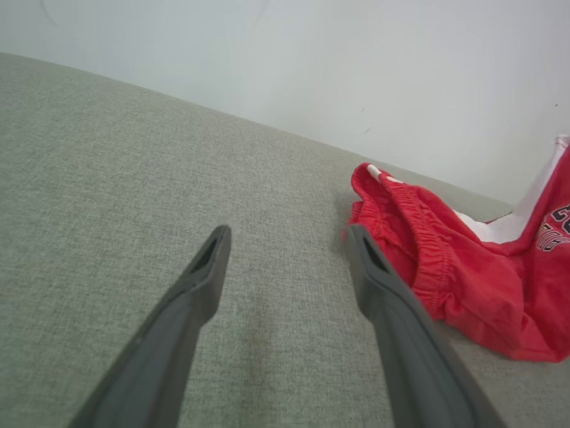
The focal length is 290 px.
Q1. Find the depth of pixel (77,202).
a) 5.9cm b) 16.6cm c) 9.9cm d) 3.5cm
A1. b)

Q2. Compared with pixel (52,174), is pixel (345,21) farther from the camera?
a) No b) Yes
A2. b)

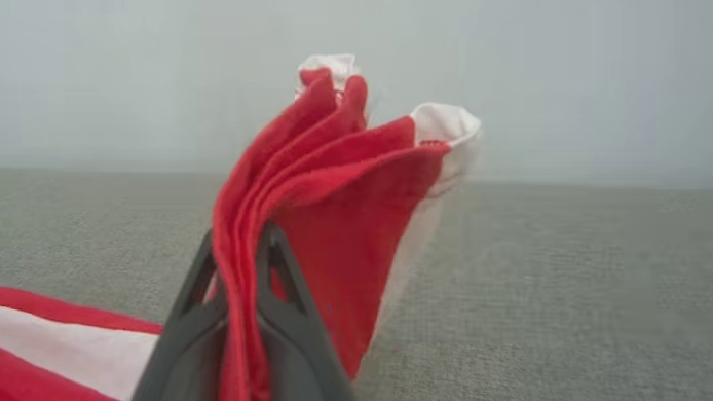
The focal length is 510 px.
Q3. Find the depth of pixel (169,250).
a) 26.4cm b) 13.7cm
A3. a)

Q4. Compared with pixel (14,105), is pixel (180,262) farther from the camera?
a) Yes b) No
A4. b)

